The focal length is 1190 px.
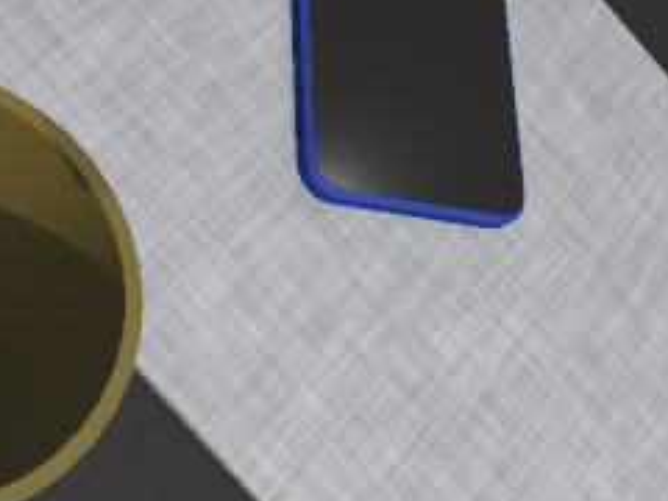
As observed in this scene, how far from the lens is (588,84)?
0.396 metres

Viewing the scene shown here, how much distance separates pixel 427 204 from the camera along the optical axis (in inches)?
13.26

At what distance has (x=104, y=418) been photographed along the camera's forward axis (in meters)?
0.182

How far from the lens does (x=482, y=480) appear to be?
1.083ft

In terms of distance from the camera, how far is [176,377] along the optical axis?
291 mm

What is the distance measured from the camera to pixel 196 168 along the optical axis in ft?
1.020

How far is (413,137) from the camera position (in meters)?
0.341

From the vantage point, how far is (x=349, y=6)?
0.343 metres
